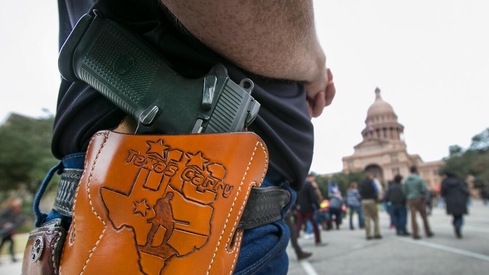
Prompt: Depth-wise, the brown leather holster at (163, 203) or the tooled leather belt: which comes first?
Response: brown leather holster

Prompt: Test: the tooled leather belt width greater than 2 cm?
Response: Yes.

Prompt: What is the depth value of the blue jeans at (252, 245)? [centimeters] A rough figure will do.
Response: 27

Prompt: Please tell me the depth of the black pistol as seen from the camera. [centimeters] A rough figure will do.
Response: 26

